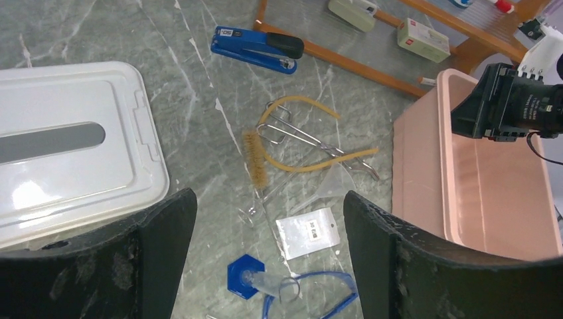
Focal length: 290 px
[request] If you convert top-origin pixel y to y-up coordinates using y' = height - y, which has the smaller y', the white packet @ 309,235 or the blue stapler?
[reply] the white packet
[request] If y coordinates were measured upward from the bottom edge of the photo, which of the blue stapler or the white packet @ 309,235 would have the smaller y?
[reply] the white packet
